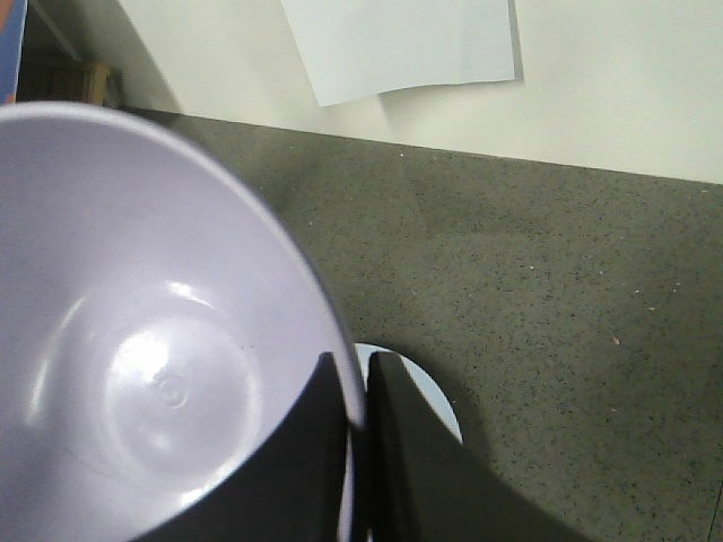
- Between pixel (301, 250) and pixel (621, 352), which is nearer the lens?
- pixel (301, 250)
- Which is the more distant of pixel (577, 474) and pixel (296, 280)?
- pixel (577, 474)
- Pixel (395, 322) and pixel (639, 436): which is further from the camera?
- pixel (395, 322)
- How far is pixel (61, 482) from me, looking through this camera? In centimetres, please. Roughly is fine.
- 15 cm
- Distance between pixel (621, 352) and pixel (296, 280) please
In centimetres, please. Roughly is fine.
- 39 cm
